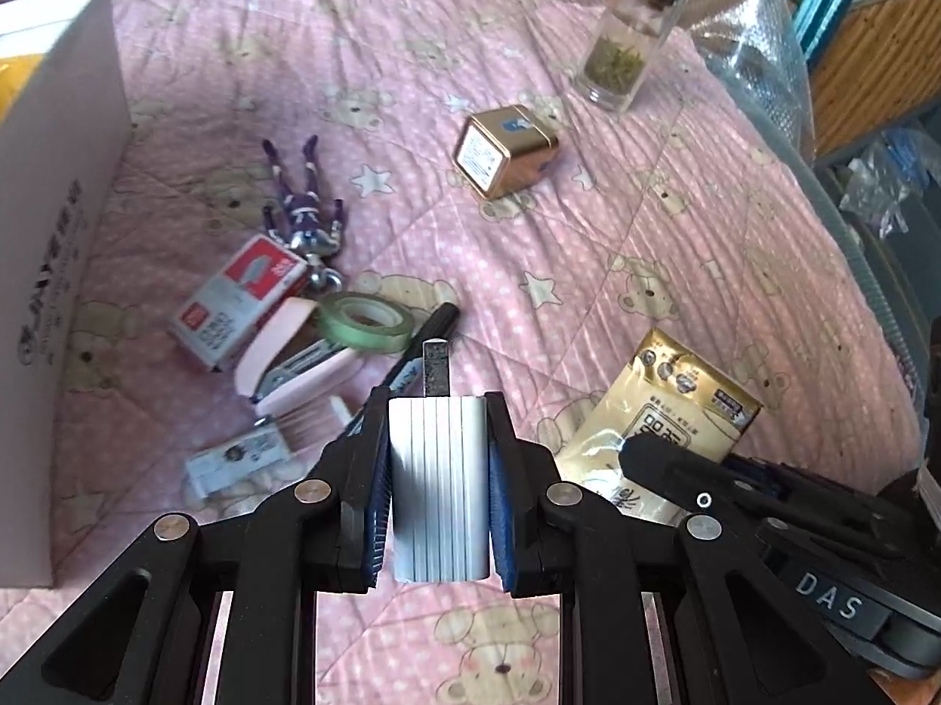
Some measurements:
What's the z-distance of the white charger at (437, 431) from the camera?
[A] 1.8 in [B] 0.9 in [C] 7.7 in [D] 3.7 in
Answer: [D] 3.7 in
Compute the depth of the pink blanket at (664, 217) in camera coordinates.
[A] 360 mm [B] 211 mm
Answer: [A] 360 mm
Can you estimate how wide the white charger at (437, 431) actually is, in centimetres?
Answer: 2.1 cm
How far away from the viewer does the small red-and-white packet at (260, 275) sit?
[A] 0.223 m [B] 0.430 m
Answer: [A] 0.223 m
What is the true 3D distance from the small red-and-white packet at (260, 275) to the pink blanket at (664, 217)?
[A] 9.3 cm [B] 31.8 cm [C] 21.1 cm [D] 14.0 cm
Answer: [B] 31.8 cm
